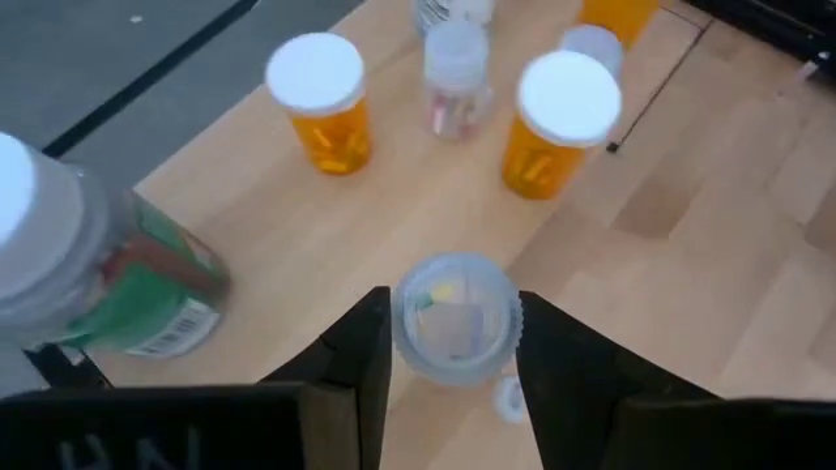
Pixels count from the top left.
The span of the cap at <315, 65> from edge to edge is 2 in.
